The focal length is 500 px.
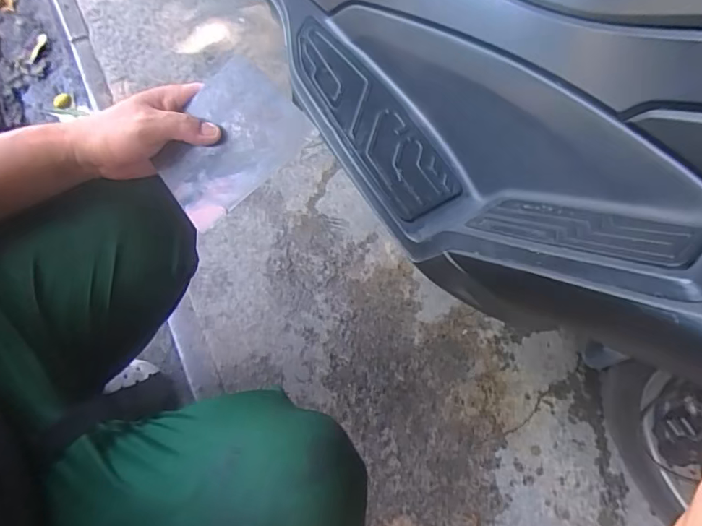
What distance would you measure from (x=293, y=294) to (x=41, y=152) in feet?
1.777

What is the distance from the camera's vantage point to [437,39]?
586mm

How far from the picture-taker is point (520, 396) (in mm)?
851

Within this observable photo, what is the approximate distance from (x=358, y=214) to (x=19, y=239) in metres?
0.649

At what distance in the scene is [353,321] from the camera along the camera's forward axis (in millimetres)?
896

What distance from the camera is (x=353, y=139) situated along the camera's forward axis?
630 millimetres

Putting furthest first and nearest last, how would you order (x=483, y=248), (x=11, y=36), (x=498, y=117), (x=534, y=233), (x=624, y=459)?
(x=11, y=36)
(x=624, y=459)
(x=498, y=117)
(x=483, y=248)
(x=534, y=233)

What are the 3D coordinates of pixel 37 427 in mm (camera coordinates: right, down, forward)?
(-268, 141, 425)

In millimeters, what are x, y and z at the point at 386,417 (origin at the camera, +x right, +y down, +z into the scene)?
(58, 254, 817)

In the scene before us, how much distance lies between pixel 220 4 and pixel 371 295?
92.2 centimetres

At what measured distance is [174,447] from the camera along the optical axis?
0.414 metres

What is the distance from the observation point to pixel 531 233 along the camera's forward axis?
433 mm

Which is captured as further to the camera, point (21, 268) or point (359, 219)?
point (359, 219)

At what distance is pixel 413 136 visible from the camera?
25.35 inches

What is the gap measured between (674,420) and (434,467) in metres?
0.359

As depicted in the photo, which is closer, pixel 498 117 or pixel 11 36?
pixel 498 117

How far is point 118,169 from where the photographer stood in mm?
454

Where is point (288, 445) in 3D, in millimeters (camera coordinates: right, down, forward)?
(-50, 145, 394)

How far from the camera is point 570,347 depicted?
0.901 m

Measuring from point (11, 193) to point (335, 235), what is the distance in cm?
61.7

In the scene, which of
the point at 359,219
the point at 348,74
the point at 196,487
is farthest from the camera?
the point at 359,219

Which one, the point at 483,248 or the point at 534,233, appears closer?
the point at 534,233

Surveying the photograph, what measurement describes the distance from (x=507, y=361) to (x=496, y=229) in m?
0.476
